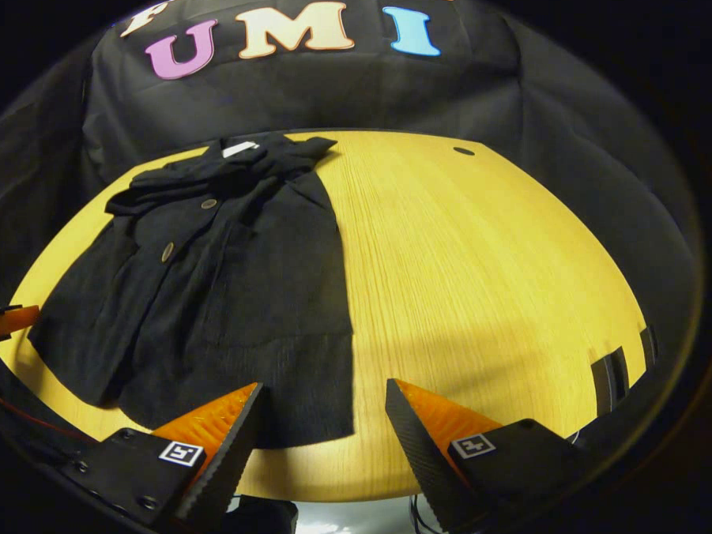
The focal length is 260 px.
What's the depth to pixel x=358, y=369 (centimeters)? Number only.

15.1

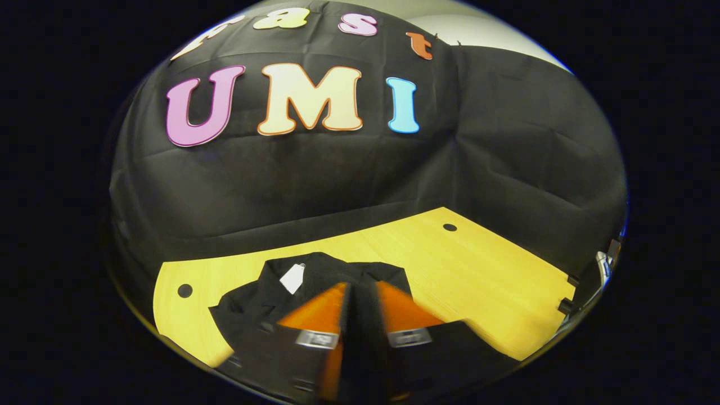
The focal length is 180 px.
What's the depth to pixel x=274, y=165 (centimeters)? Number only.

48.4

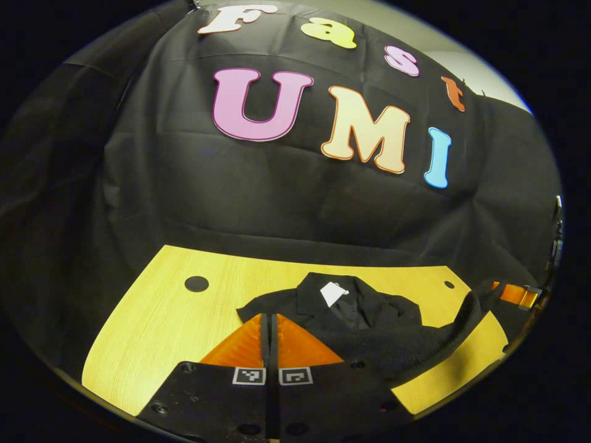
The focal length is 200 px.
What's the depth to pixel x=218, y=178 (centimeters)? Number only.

54.6

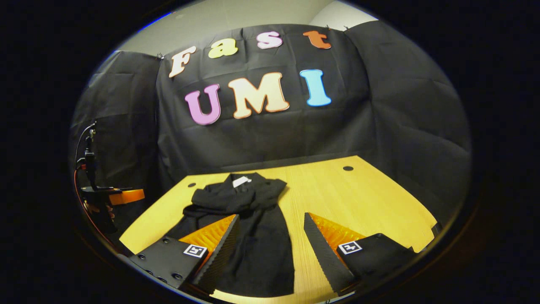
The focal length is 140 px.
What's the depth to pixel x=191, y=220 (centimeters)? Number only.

36.6

